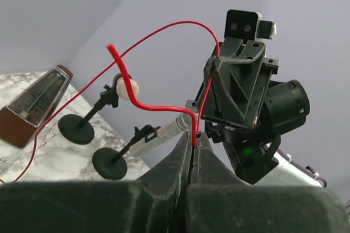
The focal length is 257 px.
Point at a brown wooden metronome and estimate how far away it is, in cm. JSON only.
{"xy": [34, 105], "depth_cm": 57.4}
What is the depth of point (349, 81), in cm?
78.1
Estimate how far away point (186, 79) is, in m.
0.893
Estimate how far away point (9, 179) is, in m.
0.530
